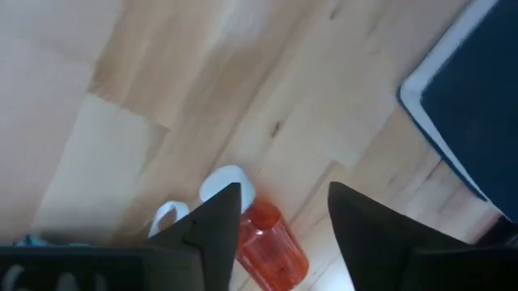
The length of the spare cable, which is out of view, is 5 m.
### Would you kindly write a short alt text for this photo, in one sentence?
A blurry view of a gripper's dark jaws around a reddish bottle with a white cap.

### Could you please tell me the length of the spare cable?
5 m

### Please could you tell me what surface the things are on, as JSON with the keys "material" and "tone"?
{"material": "wood or wood-look", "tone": "light brown"}

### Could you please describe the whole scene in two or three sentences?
A reddish-orange, translucent bottle with a white cap lies between the dark jaws of a gripper, over a light wooden surface. A dark item with a pale edge is at the right, and part of a curved white object shows near the bottom left. The picture is somewhat blurry.

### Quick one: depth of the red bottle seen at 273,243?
182 mm.

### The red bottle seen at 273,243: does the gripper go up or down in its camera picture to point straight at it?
Down.

